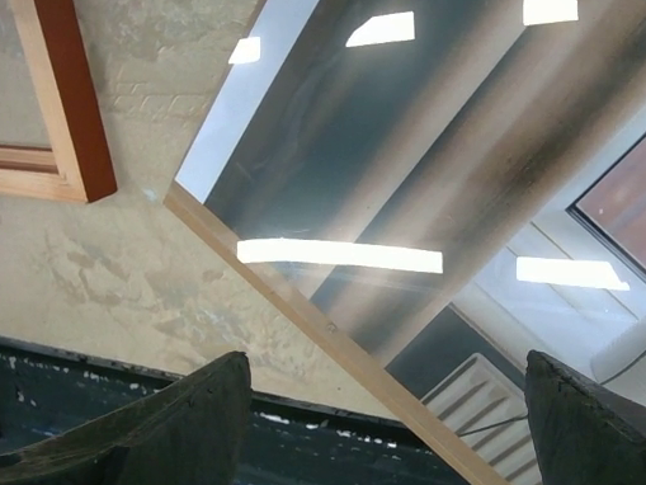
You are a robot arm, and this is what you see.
The distance from the camera to the spot at pixel (147, 221) exceeds that to the spot at pixel (336, 117) by 77 millimeters.
As for the spot at pixel (222, 109) and the spot at pixel (45, 274), the farther away is the spot at pixel (45, 274).
From where the picture was taken, the spot at pixel (278, 298) is about 256 millimeters away.
Measured from the camera, the spot at pixel (578, 135) is 173 millimeters away.
From the viewpoint of this photo, the spot at pixel (302, 328) is 255 millimeters away.
